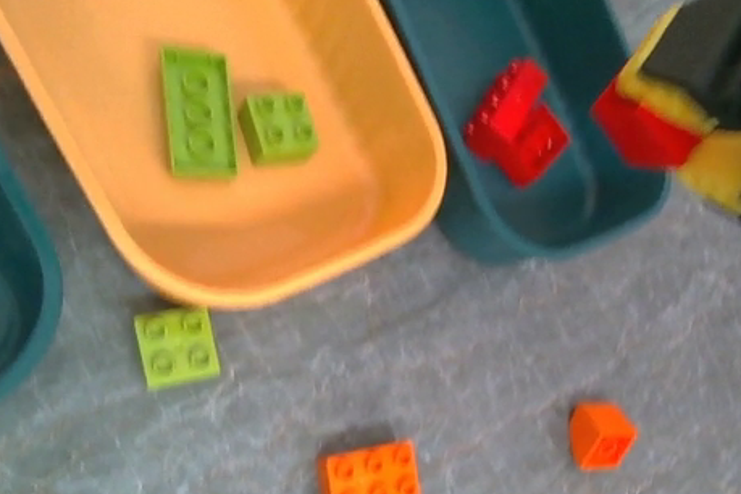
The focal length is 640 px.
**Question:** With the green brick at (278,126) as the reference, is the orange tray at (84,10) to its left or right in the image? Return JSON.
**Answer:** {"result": "left"}

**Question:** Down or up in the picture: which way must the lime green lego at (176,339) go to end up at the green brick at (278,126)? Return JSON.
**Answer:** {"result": "up"}

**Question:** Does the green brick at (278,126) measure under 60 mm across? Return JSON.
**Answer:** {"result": true}

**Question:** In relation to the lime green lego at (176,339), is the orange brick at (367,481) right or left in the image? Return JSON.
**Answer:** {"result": "right"}

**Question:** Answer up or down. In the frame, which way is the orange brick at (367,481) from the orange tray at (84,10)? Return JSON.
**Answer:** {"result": "down"}

